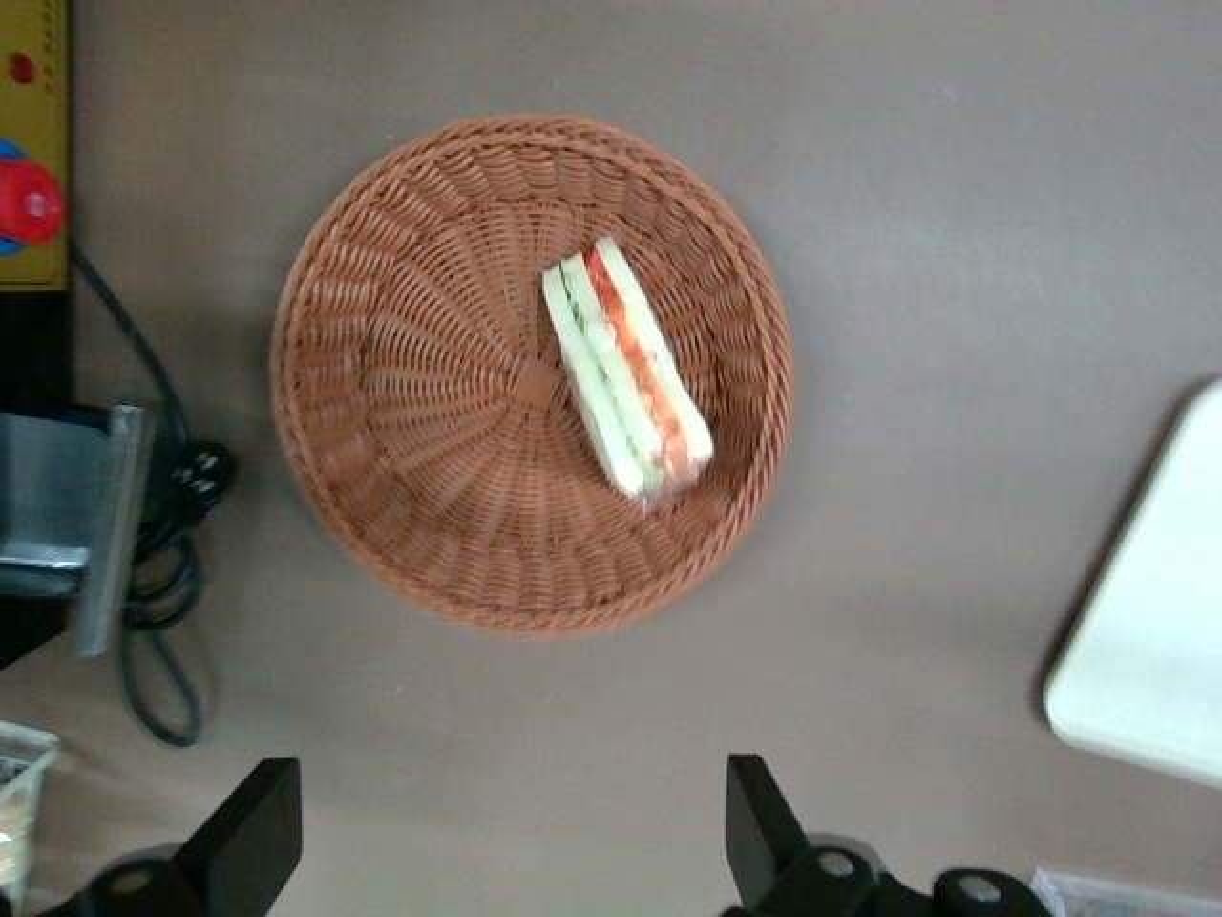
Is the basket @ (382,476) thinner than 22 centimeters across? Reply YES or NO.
NO

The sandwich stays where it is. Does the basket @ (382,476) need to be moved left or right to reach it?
right

